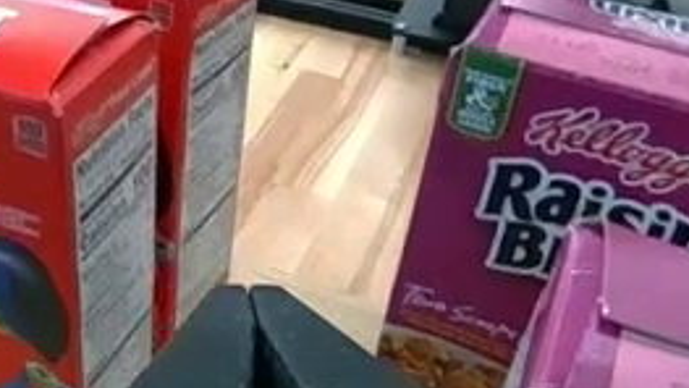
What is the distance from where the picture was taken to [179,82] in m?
0.20

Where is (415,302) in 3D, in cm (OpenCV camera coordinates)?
(1.6, 2.7, 21.6)

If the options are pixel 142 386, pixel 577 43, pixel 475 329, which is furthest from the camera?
pixel 475 329

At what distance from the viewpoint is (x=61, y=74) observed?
5.86 inches

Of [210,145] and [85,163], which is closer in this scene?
[85,163]

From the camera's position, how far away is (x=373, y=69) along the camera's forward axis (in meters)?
0.76

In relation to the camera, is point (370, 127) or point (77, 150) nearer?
point (77, 150)

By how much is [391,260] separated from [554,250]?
35.1 centimetres

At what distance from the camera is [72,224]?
15.9 cm

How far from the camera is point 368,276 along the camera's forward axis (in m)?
0.53

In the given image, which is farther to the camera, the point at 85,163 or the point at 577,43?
the point at 577,43

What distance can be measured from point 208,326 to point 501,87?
107 millimetres

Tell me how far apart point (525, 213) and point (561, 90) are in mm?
30

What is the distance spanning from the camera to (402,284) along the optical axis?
0.21 meters

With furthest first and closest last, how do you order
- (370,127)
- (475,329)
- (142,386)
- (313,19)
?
(313,19) > (370,127) > (475,329) > (142,386)

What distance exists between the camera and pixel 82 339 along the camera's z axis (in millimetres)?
177

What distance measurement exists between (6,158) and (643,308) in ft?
0.35

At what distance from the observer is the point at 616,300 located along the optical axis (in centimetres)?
11.5

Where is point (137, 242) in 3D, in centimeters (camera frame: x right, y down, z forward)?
(-4.7, 1.1, 19.0)

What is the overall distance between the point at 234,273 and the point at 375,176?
0.504 feet

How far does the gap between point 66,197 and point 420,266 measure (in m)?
0.09

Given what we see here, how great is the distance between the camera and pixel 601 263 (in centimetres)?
12.3

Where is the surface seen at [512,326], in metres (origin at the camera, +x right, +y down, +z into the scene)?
(0.038, 0.031, 0.210)
